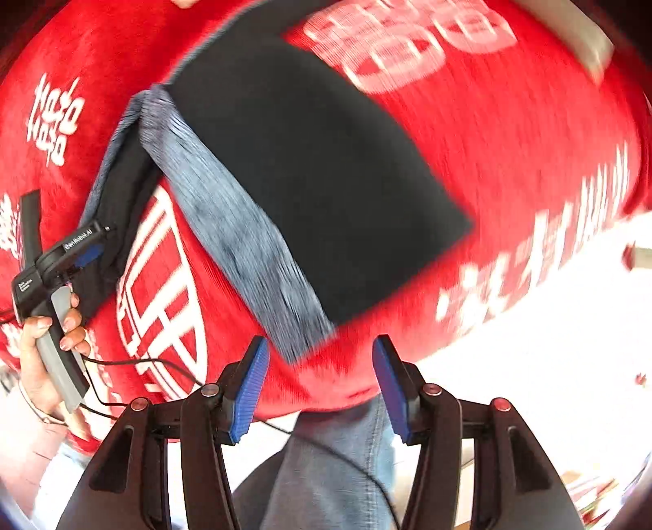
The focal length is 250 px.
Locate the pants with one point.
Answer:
(318,171)

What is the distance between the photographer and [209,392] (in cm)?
7.2

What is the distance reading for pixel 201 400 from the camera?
6.8cm

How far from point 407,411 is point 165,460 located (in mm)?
78

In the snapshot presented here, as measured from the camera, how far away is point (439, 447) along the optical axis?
0.049m

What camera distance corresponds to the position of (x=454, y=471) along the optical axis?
0.041 metres

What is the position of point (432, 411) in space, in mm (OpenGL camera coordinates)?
(34, -42, -63)

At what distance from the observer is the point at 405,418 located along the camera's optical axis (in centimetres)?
6.6

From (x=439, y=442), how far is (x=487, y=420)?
0.080 feet

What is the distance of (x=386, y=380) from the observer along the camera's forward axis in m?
0.090

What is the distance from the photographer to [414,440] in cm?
6.1

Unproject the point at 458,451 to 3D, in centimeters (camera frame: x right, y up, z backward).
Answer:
(3.6, -4.5, -4.6)

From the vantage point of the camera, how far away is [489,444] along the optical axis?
0.050 m

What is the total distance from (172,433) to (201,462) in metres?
0.024
